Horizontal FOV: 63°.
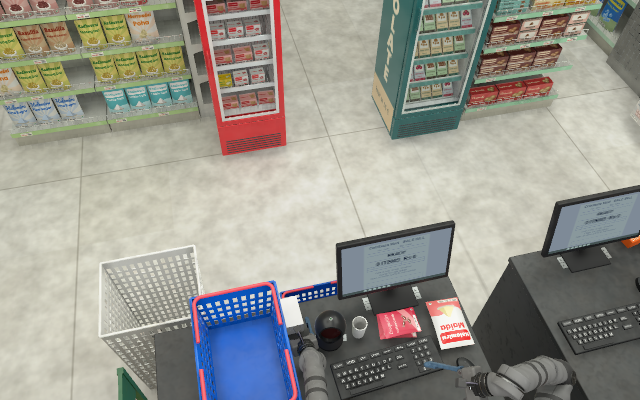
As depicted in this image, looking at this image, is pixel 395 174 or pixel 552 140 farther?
pixel 552 140

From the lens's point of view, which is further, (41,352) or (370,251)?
(41,352)

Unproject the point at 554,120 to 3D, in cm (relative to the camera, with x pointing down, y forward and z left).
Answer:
(-62.8, 410.7, -185.4)

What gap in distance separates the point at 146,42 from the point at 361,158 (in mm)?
1677

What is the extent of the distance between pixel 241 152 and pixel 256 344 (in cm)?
193.3

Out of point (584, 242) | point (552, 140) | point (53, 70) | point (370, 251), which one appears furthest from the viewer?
point (552, 140)

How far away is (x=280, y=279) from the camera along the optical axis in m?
3.17

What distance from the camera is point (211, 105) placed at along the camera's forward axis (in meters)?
3.98

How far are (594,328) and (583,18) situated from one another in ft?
7.78

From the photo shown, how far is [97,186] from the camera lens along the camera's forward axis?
3.60 meters

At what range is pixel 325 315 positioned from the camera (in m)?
1.98

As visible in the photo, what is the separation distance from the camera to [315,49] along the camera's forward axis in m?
4.62

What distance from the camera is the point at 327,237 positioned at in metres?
3.37

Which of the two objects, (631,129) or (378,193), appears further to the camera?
(631,129)

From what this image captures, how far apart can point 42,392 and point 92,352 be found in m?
0.30

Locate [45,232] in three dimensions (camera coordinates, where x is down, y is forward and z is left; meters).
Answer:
(0.210, 3.356, 1.773)

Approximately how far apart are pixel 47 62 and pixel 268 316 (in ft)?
7.92

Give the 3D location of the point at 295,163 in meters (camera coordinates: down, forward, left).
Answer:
(-0.265, 3.771, 0.178)

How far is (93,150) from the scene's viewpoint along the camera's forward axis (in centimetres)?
381.3

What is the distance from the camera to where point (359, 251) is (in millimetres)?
1975

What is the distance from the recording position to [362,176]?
370.5 cm

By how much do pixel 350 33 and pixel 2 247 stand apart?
329.4 centimetres

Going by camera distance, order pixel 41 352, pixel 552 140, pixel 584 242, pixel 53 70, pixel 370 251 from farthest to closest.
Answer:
1. pixel 552 140
2. pixel 53 70
3. pixel 41 352
4. pixel 584 242
5. pixel 370 251
